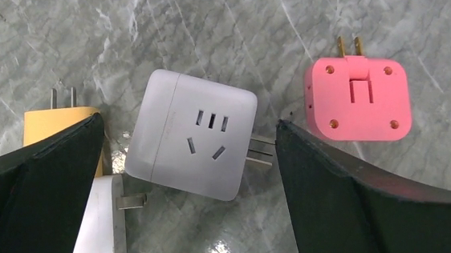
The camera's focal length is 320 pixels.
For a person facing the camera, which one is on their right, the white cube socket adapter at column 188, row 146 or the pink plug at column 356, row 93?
the white cube socket adapter

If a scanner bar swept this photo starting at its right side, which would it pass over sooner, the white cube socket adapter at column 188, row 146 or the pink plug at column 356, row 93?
the pink plug

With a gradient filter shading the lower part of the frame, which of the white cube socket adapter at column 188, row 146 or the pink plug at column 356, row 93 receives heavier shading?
the white cube socket adapter

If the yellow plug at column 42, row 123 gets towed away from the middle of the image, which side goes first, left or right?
left

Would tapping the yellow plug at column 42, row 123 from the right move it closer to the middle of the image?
no

